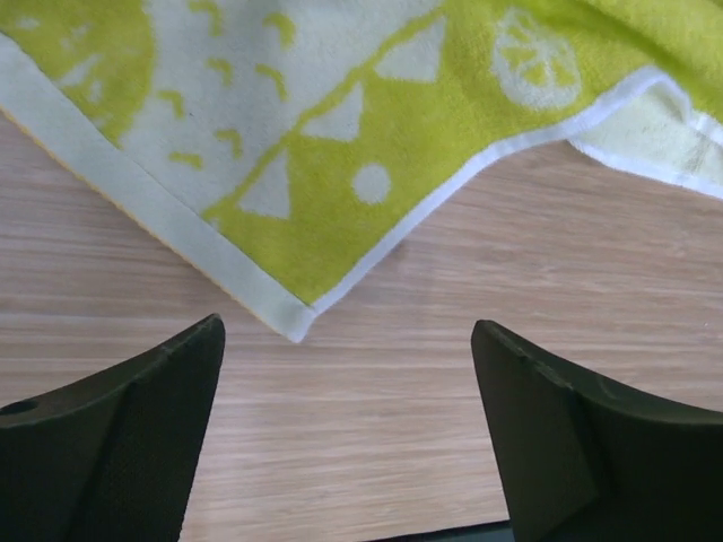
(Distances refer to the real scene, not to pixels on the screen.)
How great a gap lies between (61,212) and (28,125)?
0.084ft

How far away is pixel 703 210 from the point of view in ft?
0.706

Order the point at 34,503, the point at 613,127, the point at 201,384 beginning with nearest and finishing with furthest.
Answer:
the point at 34,503 → the point at 201,384 → the point at 613,127

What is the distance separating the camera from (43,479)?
62 millimetres

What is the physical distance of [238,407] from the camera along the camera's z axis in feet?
0.605

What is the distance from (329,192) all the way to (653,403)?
114mm

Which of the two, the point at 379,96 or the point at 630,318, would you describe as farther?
the point at 630,318

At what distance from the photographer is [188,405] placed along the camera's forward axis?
0.114 m

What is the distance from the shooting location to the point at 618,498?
0.070 m

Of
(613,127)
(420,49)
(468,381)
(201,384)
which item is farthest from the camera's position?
(468,381)

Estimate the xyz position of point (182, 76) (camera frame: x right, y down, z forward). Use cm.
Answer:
(-5.3, -5.8, 13.0)

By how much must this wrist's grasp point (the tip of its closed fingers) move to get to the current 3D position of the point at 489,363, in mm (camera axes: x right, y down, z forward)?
(41, 8, -19)

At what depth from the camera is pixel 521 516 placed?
0.108m

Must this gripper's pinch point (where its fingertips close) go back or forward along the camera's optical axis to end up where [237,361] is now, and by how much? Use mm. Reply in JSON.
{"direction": "forward", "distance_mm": 26}

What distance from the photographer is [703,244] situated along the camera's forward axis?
22.5 centimetres

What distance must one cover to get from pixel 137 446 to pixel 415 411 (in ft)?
0.488

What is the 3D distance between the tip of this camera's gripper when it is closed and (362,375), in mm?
54

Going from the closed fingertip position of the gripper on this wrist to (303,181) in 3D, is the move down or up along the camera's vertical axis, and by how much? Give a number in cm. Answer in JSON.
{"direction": "up", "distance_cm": 5.0}

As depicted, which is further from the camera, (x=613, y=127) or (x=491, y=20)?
(x=613, y=127)

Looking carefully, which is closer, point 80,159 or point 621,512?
point 621,512

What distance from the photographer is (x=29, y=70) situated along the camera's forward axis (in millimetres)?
118

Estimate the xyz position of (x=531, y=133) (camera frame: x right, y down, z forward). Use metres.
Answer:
(0.065, -0.054, 0.170)

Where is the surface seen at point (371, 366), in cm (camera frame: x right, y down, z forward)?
(0.4, 4.1, 19.5)

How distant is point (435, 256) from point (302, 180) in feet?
0.208

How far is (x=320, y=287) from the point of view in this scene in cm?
17.1

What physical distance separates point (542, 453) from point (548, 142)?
0.409 ft

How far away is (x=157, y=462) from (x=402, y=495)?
175mm
